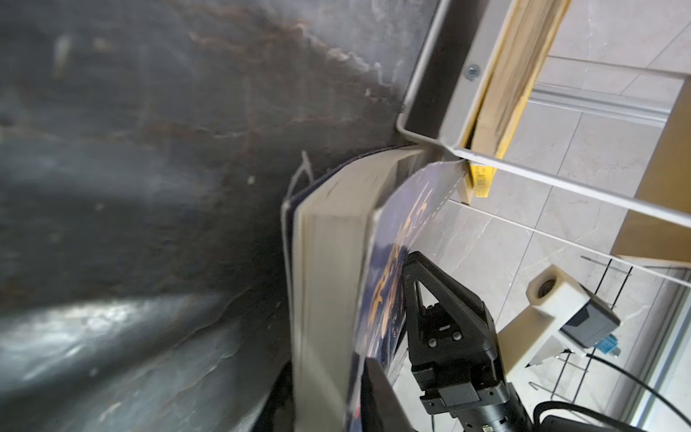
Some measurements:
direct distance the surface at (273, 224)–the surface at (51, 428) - 2.7 inches
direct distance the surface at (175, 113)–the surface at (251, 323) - 3.1 inches
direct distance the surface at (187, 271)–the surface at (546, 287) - 10.2 inches
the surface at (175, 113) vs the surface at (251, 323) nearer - The surface at (175, 113)
